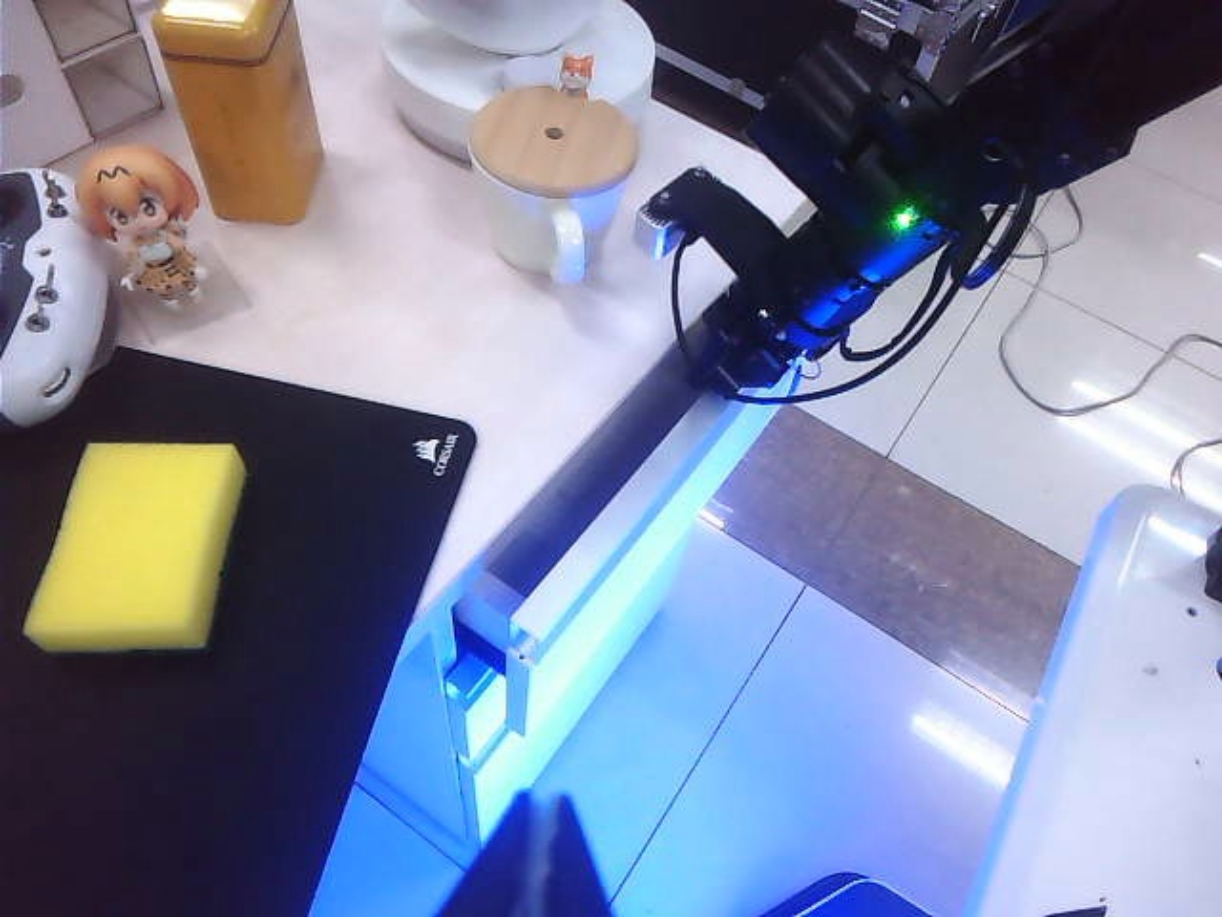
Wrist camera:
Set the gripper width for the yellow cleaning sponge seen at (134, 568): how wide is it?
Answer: roughly 72mm
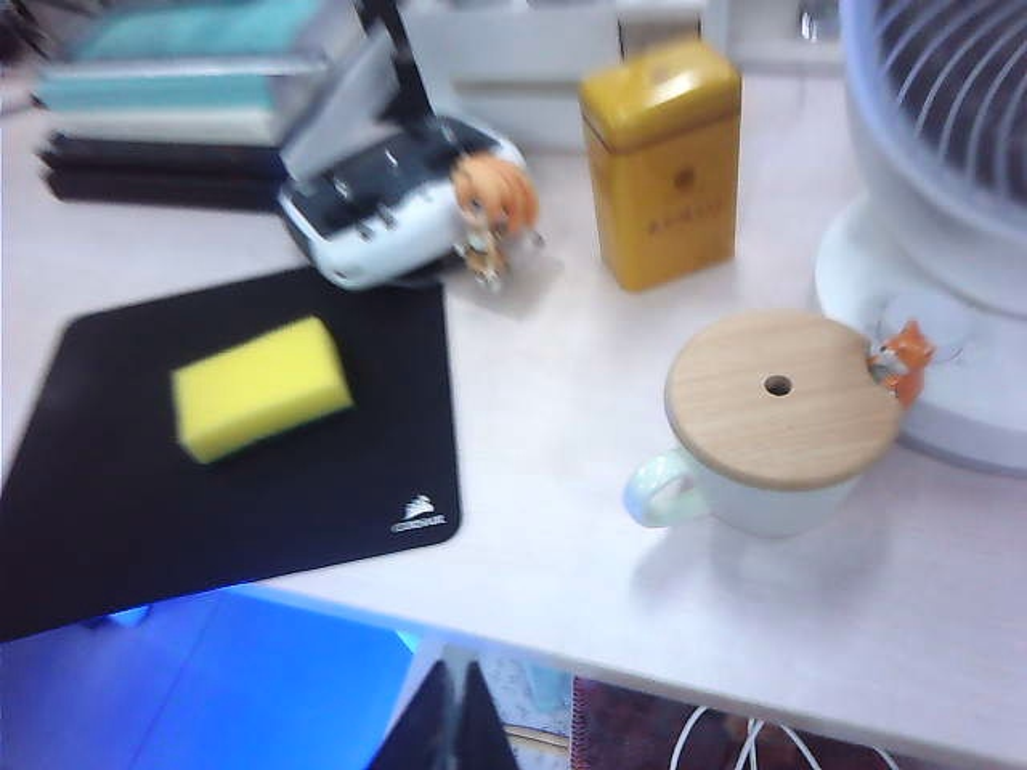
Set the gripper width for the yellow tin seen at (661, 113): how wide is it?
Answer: roughly 88mm
